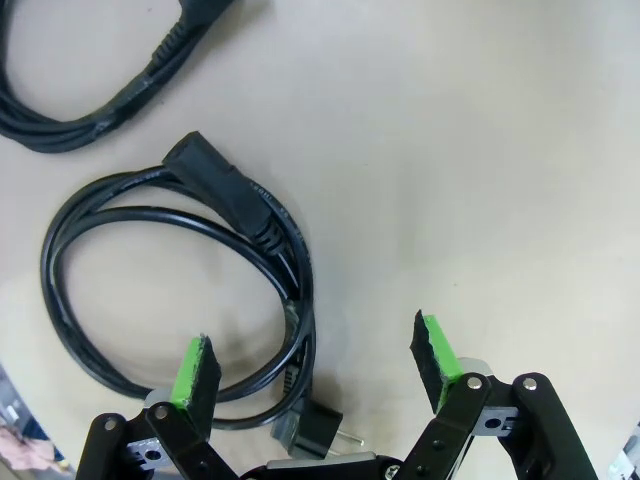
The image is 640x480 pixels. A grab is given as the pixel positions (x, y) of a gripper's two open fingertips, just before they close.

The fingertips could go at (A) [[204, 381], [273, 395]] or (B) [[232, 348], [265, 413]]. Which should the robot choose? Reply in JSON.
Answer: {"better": "B", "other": "too_narrow"}

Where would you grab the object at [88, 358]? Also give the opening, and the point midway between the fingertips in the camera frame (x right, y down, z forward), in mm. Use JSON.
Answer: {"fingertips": [[145, 143], [187, 252]], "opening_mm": 53, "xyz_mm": [-69, -20, 150]}

